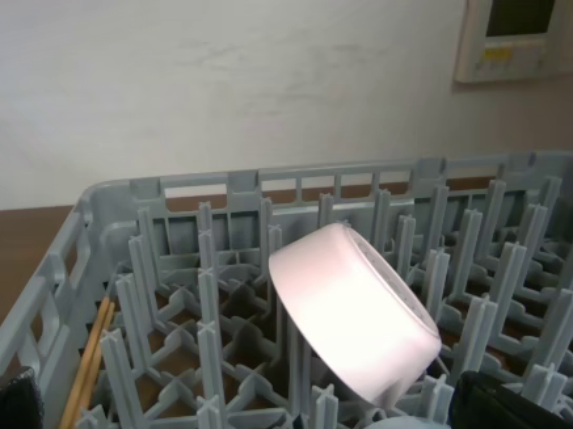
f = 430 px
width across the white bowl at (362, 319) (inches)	3.9
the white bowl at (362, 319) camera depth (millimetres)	220
